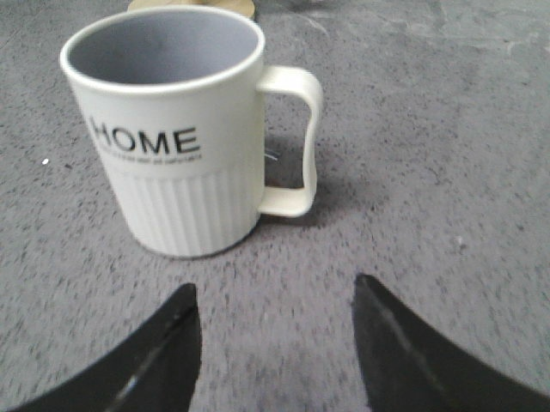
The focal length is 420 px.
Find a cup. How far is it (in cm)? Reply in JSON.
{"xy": [195, 172], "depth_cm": 17.5}
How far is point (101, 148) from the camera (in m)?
0.18
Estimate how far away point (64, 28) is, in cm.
43.2
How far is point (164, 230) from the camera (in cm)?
20.1
